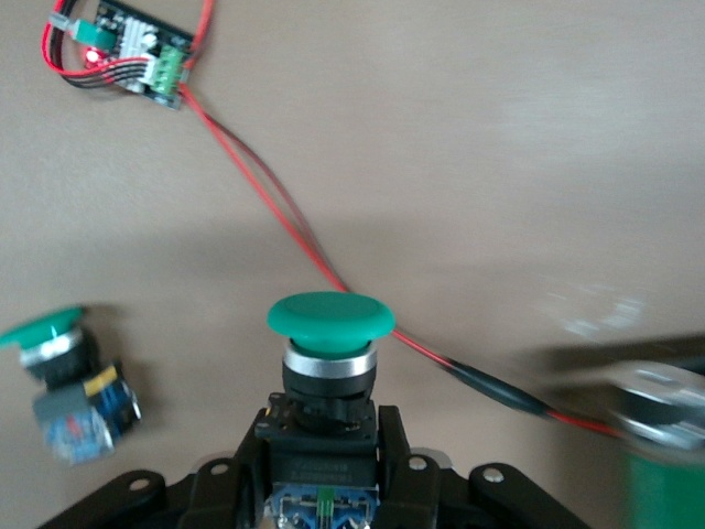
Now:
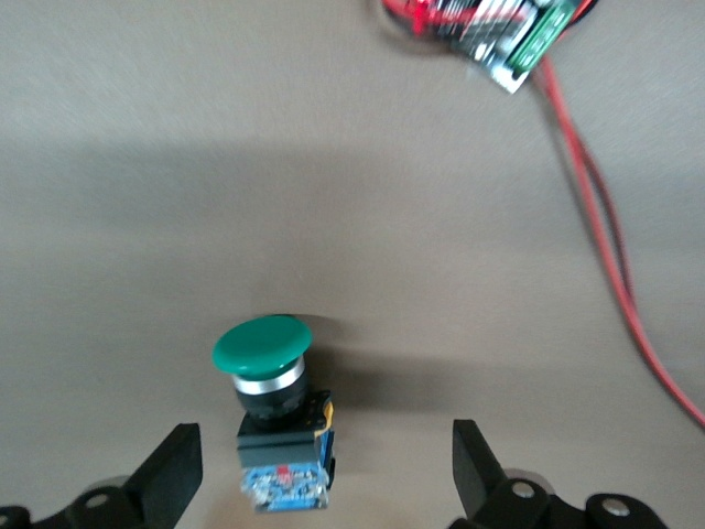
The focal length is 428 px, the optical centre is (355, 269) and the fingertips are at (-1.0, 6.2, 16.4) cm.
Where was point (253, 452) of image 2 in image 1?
[44, 408]
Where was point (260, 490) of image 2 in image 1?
[60, 444]
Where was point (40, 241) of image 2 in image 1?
out of view
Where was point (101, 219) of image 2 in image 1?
out of view
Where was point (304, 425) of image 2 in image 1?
[77, 384]
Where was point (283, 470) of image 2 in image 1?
[71, 422]
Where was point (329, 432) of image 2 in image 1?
[120, 393]
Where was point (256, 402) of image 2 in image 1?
[36, 369]
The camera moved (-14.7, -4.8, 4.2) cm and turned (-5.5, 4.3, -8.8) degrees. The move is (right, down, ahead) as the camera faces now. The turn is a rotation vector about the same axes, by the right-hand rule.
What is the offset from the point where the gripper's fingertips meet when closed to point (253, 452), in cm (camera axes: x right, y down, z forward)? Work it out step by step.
Match in image 1: (44, 408)
Lens distortion: small
Without the rotation = (44, 408) rotated by (5.5, -4.3, 8.8) degrees = (-16, 318)
Shift in x = -16 - 253 = -269 px
Pixels from centre = -16 - 355 = -371 px
Depth = (focal length * move right - pixels from centre * move ahead) / shift = (428 * (-14.7) - (-371) * 4.2) / (-269) = (-6291.6 - (-1558.2)) / (-269) = -4733.4 / (-269) = 17.6 cm
Right of the camera = (x - centre x) * depth / focal length = (253 - 355) * 17.6 / 428 = -4.2 cm
Down from the camera = (y - centre y) * depth / focal length = (452 - 269) * 17.6 / 428 = 7.5 cm
Offset = (right, down, depth) - fingertips = (-4.2, 7.5, 17.6) - (-1.0, 6.2, 16.4) = (-3.2, 1.3, 1.2) cm
If I closed now, would that point be between the fingertips? maybe
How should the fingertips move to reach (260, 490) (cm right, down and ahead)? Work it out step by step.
Match in image 1: (60, 444)
Lens distortion: small
Without the rotation = (60, 444) rotated by (5.5, -4.3, 8.8) degrees = (-2, 356)
Shift in x = -2 - 260 = -262 px
Pixels from centre = -2 - 355 = -357 px
Depth = (focal length * move right - pixels from centre * move ahead) / shift = (428 * (-14.7) - (-357) * 4.2) / (-262) = (-6291.6 - (-1499.4)) / (-262) = -4792.2 / (-262) = 18.3 cm
Right of the camera ≈ -4.1 cm
Down from the camera ≈ 9.6 cm
Offset = (right, down, depth) - fingertips = (-4.1, 9.6, 18.3) - (-1.0, 6.2, 16.4) = (-3.1, 3.4, 1.9) cm
If I closed now, would that point be between the fingertips? no
